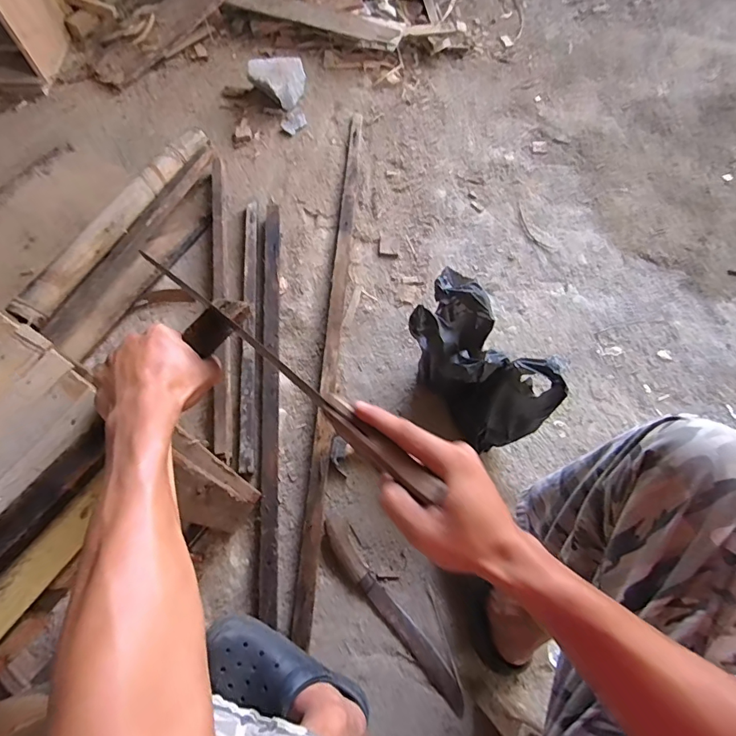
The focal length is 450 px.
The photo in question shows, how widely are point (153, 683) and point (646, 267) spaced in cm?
117.9

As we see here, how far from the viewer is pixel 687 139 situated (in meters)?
1.199

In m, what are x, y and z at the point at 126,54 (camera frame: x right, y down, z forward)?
(-0.630, -0.815, 1.171)

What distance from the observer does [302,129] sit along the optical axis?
43.84 inches

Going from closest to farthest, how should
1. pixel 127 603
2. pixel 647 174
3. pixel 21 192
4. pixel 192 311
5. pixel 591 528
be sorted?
pixel 127 603, pixel 591 528, pixel 192 311, pixel 21 192, pixel 647 174

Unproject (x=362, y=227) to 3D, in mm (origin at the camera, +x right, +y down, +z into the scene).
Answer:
(-14, -326, 1043)

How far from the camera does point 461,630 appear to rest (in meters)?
0.735

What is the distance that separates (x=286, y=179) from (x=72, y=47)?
763 mm

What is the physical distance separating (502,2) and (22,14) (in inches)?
50.64

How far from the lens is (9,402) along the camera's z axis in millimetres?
427

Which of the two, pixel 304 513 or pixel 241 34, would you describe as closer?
pixel 304 513

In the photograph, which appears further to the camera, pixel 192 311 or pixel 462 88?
pixel 462 88

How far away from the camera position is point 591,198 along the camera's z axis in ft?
3.653

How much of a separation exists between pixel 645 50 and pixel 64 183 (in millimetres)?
1600

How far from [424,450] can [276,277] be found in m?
0.711

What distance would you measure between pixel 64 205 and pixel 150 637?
1101 millimetres

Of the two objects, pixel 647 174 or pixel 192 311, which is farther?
pixel 647 174

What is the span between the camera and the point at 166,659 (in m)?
0.239

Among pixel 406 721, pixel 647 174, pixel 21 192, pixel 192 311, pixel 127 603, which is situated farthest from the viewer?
pixel 647 174

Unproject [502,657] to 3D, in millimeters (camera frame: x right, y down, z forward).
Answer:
(209, 452, 701)

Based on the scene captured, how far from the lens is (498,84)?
124.0cm

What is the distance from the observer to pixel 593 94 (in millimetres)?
1242

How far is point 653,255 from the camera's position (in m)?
1.056
